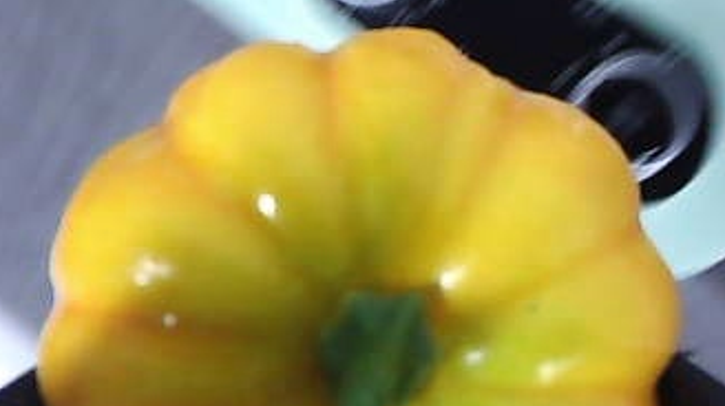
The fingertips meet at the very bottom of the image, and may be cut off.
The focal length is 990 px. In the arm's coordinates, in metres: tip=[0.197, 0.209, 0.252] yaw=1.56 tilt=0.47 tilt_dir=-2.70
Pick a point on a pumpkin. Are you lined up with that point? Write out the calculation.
Pumpkin: at (359, 347)
Where the gripper would land: (363, 394)
Offset right in the image ≈ 0.004 m
Offset up in the image ≈ 0.009 m
Image right, in the arm's axes = (cos(yaw), sin(yaw)) = (cos(1.56), sin(1.56)) = (0.011, 1.000)
Image up, in the arm's axes = (-sin(yaw), cos(yaw)) = (-1.000, 0.011)
Move = offset right * image right + offset up * image up = 0.004 * (0.011, 1.000) + 0.009 * (-1.000, 0.011) = (-0.009, 0.004) m
Goal = tip + move = (0.197, 0.209) + (-0.009, 0.004) = (0.188, 0.213) m
Distance to move = sqrt((-0.009)^2 + 0.004^2) = 0.010 m
Lined up (within 0.02 m)? 0.010 < 0.02, so yes
